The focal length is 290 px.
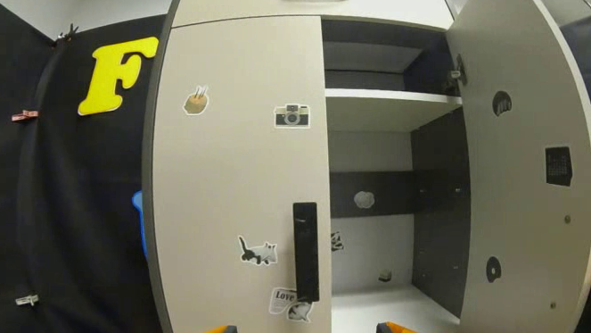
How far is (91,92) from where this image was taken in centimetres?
77.2

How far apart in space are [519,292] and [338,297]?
0.446 m

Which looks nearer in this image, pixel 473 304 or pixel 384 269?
pixel 473 304

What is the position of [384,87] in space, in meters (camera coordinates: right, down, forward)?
(0.230, -0.238, 0.700)

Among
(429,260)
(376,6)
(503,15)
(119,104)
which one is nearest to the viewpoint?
(503,15)

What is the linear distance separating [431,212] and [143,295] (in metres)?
0.871

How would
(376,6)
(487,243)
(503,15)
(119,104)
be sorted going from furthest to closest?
(119,104), (376,6), (487,243), (503,15)

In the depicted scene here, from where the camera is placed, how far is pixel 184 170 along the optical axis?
1.254 ft

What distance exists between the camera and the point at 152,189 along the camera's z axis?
1.239ft

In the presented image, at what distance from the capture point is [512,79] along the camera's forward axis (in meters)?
0.277

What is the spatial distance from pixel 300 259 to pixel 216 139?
216 mm

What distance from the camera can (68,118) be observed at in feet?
2.439

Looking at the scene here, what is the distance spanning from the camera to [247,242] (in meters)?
0.373

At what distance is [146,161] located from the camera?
0.381 metres

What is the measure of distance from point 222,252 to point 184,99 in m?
0.258

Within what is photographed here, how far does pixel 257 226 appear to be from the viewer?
37.6 centimetres

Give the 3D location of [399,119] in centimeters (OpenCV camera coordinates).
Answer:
(21.8, -11.7, 56.7)

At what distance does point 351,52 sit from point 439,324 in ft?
2.158

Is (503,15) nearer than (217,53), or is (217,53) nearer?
(503,15)

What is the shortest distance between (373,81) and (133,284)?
0.979 m

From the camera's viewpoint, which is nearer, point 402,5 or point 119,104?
point 402,5

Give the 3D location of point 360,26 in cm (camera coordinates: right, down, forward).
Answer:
(11.4, -29.1, 45.2)

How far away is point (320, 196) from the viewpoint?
1.249 feet
